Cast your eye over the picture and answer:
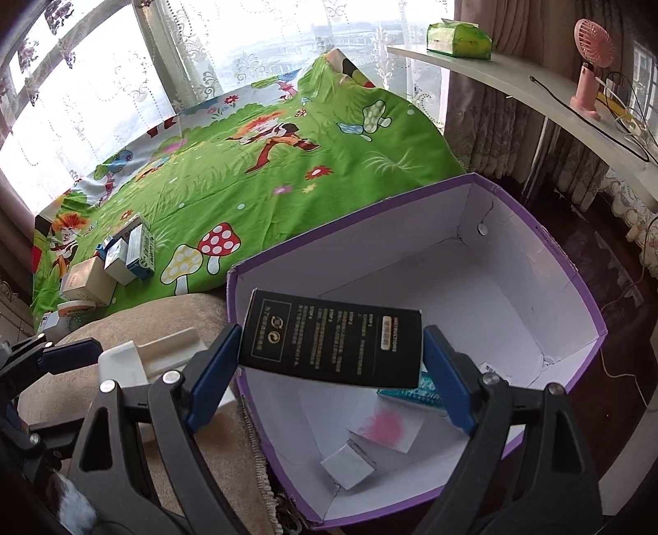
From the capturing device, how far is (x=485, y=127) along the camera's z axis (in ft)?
2.560

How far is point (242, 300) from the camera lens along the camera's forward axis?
23.3cm

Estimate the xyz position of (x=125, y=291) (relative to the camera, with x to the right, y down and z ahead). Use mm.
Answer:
(-278, 48, 252)

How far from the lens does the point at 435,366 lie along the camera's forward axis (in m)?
0.093

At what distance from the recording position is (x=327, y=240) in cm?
25.3

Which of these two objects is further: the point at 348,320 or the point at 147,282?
the point at 147,282

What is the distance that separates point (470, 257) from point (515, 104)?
0.898m

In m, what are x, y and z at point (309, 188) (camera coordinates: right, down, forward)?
(-0.027, -0.081, 0.294)

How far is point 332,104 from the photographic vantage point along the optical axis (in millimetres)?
418

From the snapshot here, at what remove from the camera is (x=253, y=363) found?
9.8 cm

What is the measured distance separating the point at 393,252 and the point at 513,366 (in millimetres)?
213

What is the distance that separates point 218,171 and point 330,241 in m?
0.256

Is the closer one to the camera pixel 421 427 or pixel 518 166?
pixel 421 427

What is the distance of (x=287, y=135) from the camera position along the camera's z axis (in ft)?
1.337

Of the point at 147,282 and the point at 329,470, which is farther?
the point at 147,282

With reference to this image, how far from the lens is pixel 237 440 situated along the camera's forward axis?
126 mm

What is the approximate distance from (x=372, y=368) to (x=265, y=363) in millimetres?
45

